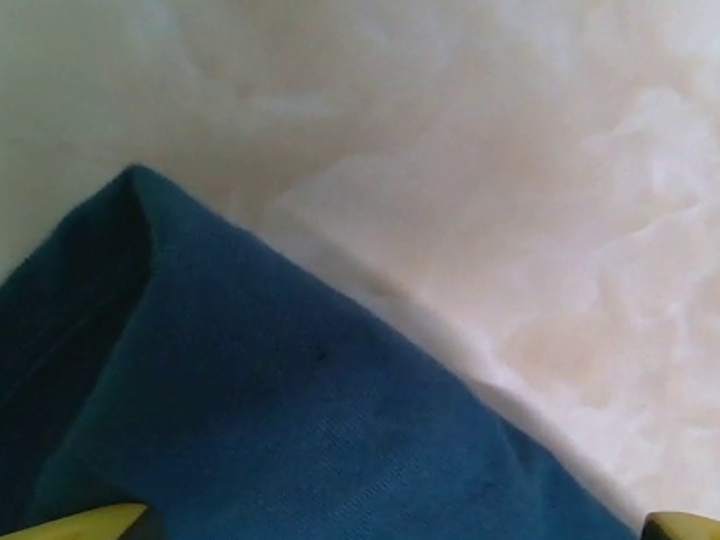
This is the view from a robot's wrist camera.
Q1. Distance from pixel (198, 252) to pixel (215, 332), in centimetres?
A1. 1.3 cm.

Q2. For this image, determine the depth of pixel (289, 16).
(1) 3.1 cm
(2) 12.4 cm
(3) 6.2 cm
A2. (2) 12.4 cm

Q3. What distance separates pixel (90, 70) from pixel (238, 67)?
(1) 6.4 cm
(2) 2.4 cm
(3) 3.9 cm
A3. (2) 2.4 cm

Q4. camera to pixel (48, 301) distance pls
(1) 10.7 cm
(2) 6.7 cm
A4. (1) 10.7 cm

